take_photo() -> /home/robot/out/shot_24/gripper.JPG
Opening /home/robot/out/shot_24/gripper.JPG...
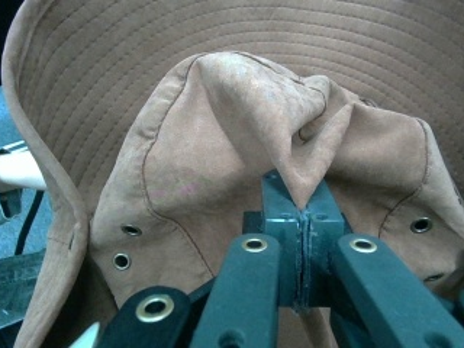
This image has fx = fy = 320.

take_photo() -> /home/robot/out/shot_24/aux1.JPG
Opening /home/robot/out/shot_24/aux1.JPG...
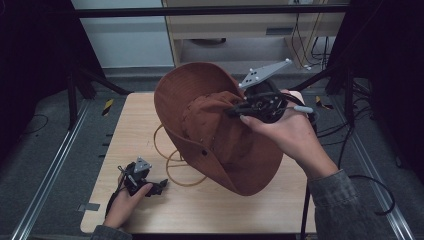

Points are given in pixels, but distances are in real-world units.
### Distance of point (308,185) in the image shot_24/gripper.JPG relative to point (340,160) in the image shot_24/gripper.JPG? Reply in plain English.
Roughly 0.021 m in a straight line.

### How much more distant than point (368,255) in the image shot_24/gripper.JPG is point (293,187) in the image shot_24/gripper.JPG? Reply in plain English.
Around 0.025 m deeper.

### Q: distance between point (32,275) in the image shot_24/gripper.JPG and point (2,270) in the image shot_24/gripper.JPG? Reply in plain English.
approx 0.046 m

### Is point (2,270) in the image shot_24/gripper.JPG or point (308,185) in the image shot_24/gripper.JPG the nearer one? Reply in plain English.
Looks like point (308,185) in the image shot_24/gripper.JPG.

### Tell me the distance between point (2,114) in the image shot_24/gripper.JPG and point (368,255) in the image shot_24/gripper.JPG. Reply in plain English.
Just about 1.806 m.

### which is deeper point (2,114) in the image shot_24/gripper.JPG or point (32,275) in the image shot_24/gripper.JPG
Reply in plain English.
Looks like point (2,114) in the image shot_24/gripper.JPG.

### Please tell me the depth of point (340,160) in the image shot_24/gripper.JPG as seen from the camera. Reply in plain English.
0.103 m or so.

